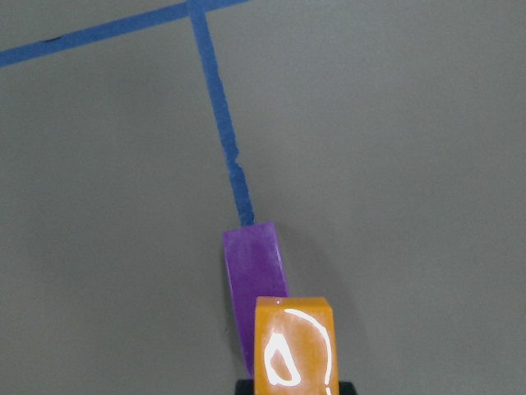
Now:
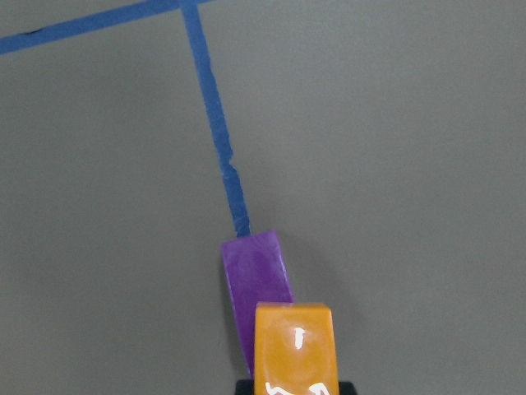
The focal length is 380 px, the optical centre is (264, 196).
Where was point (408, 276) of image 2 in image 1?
[403, 268]
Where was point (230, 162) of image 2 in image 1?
[236, 161]
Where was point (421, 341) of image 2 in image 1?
[416, 330]
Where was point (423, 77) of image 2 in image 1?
[419, 80]
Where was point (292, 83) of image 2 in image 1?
[294, 86]
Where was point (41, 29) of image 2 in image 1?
[60, 36]
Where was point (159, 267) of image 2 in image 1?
[169, 259]
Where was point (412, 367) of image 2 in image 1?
[408, 354]
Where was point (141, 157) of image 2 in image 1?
[153, 156]
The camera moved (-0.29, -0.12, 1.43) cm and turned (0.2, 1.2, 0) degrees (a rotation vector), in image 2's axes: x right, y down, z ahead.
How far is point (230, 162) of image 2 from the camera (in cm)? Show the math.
Match in image 1: (236, 161)
Lens distortion: small
Corrected for the turn = (236, 161) rotated by (-0.2, -1.2, 0) degrees = (228, 162)
Parallax in x = 228 - 230 = -2 px, too small to triangulate
Estimated depth: about 22.7 cm
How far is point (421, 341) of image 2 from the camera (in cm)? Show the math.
Match in image 1: (416, 330)
Lens distortion: small
Corrected for the turn = (416, 330) rotated by (-0.2, -1.2, 0) degrees = (407, 330)
Parallax in x = 407 - 421 = -14 px
Pixels from centre = 407 - 264 = 143 px
Depth = (focal length * move right - pixels from centre * move ahead) / parallax = (380 * (-0.29) - 143 * 1.43) / (-14) = (-110.2 - 204.49) / (-14) = -314.69 / (-14) = 22.5 cm
